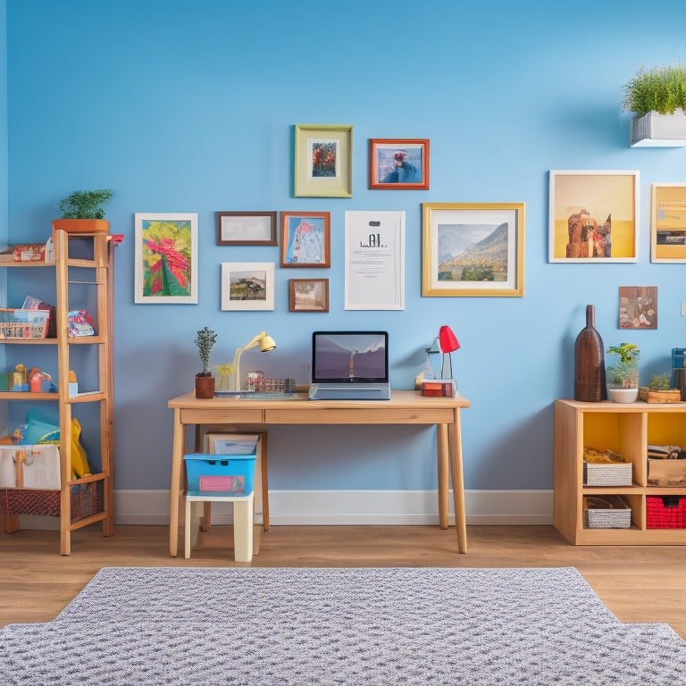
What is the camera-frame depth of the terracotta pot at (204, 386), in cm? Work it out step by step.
Edges: (204, 374), (204, 399)
Actual span across the view: about 11.7 cm
Span in the image = 399 - 374 = 25 px
Focal length: about 670 px
Depth = focal length * actual span / span in the image = 670 * 11.7 / 25 = 313.6 cm
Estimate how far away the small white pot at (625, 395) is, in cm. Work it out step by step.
Edges: (609, 395), (638, 395)
Actual span across the view: about 14.3 cm
Span in the image = 638 - 609 = 29 px
Depth = focal length * actual span / span in the image = 670 * 14.3 / 29 = 330.4 cm
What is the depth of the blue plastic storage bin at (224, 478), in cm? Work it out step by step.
Edges: (185, 475), (254, 475)
Actual span across the view: about 31.2 cm
Span in the image = 254 - 185 = 69 px
Depth = focal length * actual span / span in the image = 670 * 31.2 / 69 = 303.0 cm
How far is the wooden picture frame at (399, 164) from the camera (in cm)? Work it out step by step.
Edges: (369, 164), (430, 164)
Actual span across the view: about 32.4 cm
Span in the image = 430 - 369 = 61 px
Depth = focal length * actual span / span in the image = 670 * 32.4 / 61 = 355.9 cm
